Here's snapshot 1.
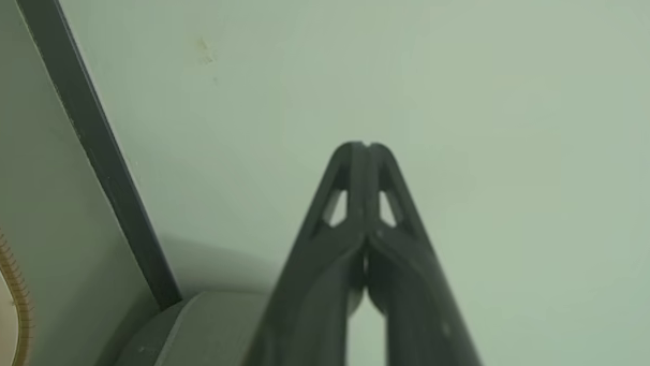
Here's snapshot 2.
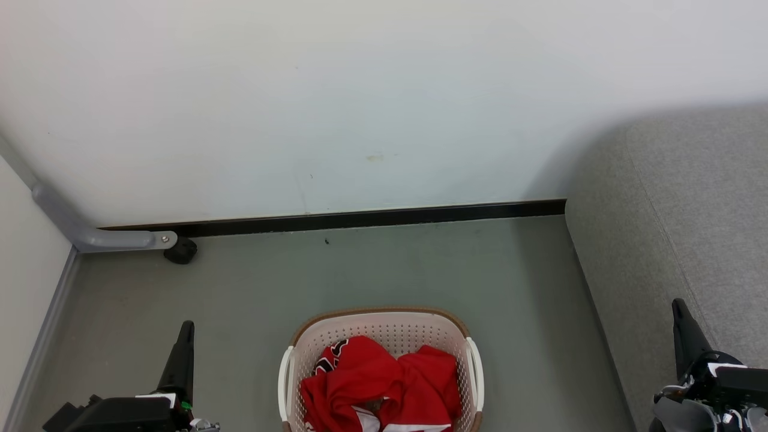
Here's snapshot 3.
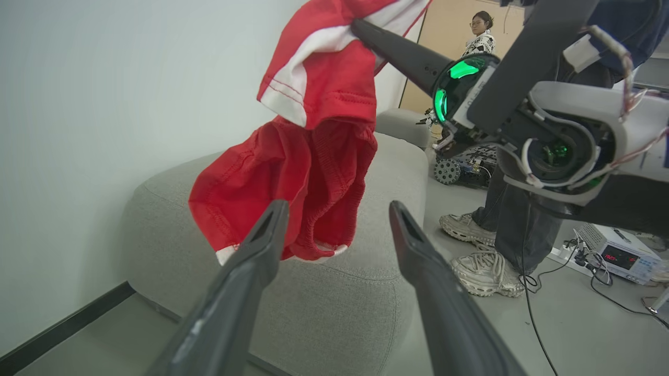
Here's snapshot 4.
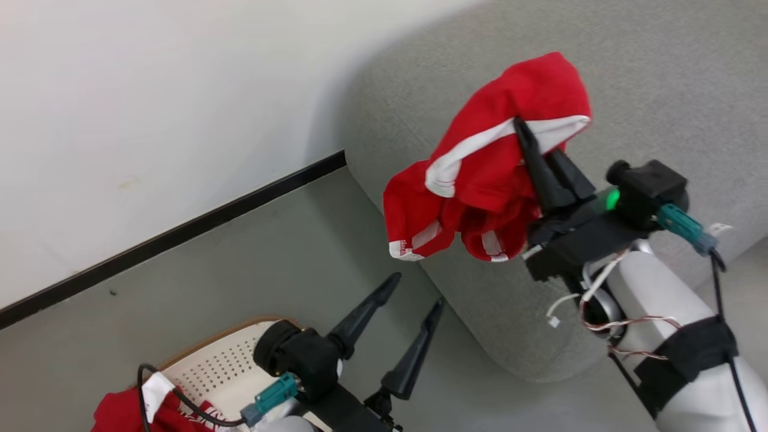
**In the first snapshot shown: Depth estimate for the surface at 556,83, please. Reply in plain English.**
Roughly 559 mm.

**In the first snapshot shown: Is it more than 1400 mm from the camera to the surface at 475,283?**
no

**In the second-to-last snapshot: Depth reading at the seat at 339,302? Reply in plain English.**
Its depth is about 360 mm.

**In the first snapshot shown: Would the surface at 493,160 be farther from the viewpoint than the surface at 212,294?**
no

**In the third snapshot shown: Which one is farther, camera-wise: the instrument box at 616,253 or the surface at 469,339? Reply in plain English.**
The instrument box at 616,253.

